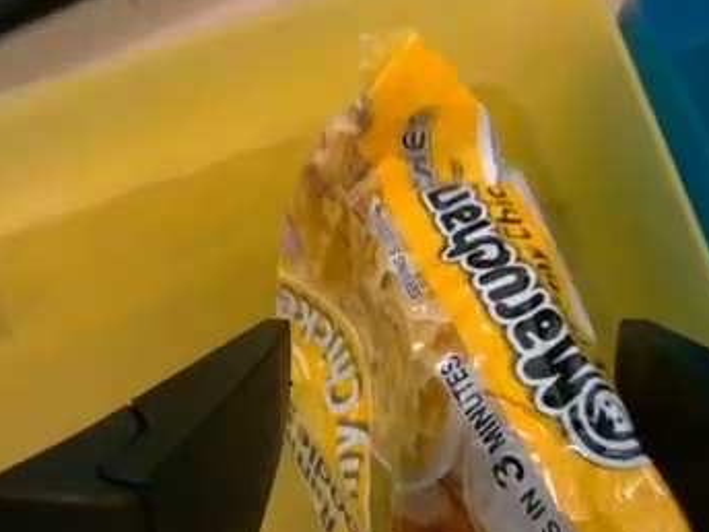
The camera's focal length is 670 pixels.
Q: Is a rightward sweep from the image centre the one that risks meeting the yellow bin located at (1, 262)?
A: no
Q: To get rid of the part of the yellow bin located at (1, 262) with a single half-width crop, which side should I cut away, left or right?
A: left
